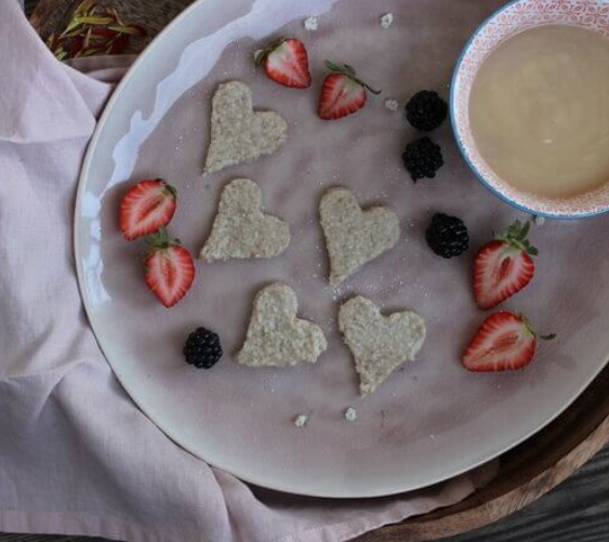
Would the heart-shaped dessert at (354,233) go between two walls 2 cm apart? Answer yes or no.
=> No.
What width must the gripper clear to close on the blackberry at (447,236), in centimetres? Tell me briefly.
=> Approximately 2.1 cm.
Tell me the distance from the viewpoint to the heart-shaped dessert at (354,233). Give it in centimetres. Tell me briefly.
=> Roughly 70.9 cm from the viewpoint.
